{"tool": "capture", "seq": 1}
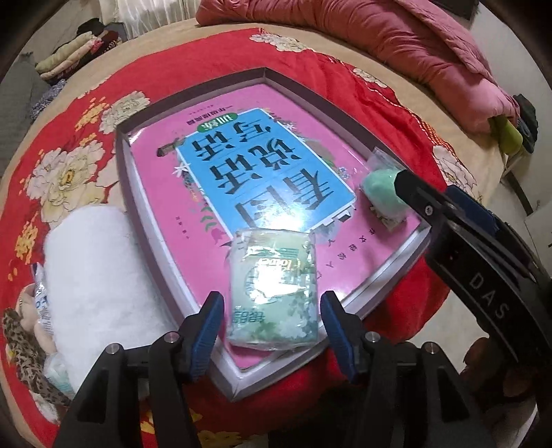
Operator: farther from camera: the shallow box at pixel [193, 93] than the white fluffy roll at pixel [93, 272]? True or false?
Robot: True
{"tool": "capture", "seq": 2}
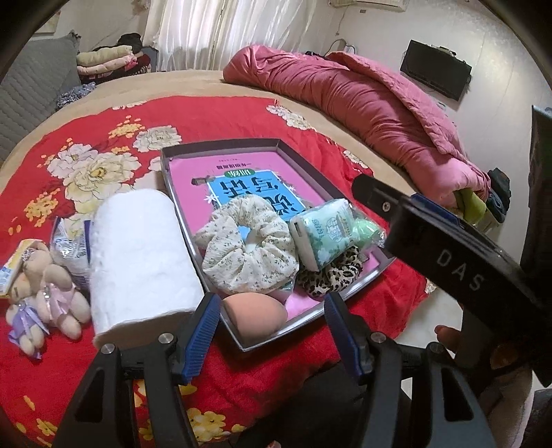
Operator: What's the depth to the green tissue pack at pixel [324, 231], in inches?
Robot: 7.6 inches
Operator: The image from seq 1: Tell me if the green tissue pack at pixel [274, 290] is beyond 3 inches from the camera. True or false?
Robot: True
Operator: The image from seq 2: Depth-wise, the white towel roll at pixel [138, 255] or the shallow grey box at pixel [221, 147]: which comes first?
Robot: The white towel roll
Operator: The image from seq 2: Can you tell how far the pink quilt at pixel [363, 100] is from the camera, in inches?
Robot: 22.9 inches
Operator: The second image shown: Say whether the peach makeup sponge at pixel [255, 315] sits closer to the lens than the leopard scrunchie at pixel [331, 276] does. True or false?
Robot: True
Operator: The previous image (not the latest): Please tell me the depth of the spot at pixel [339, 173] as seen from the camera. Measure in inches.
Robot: 7.5 inches
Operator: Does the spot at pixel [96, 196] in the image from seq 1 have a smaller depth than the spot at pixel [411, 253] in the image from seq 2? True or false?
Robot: False
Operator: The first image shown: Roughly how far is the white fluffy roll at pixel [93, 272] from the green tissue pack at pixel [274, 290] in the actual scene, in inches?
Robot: 4.2 inches
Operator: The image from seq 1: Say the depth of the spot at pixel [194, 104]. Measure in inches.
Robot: 8.9 inches
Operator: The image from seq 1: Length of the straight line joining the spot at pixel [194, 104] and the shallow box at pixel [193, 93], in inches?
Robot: 0.7 inches
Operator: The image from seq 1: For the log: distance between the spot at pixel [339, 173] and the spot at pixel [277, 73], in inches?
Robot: 7.0 inches
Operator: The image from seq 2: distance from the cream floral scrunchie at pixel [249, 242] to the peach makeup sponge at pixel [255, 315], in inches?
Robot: 2.9 inches
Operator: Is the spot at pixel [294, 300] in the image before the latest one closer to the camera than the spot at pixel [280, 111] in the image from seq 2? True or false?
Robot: True
